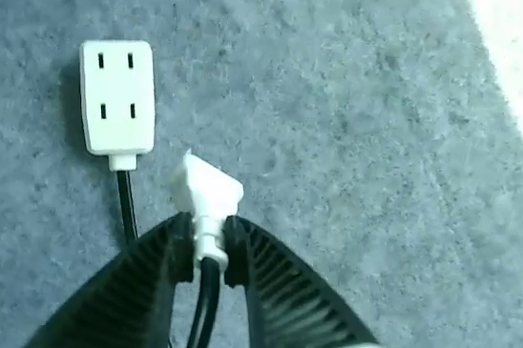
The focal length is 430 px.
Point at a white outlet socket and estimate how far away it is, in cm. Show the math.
Position in the image: (118, 96)
Edge pixels: (116, 40), (119, 156)
Size in the image = √((119 − 116)² + (156 − 40)²) = 116 px
Actual size ≈ 4.8 cm
Depth = focal length × actual size ÷ size in the image = 430 × 4.8 ÷ 116 = 17.8 cm
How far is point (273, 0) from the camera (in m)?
0.21
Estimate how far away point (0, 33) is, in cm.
18.7
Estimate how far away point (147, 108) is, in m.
0.18
